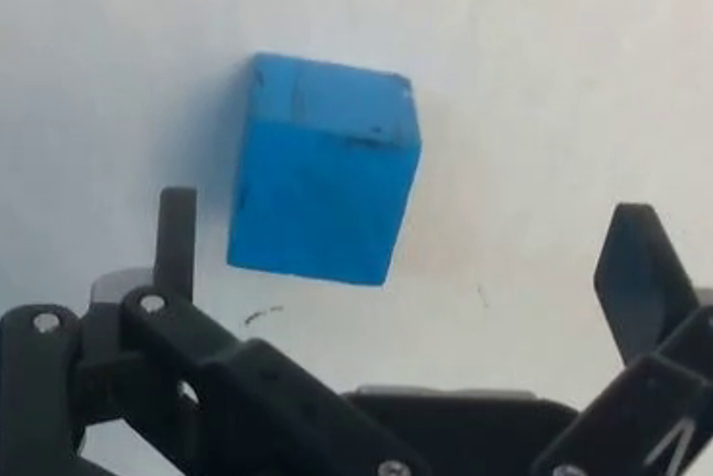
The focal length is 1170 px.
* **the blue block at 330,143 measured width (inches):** 2
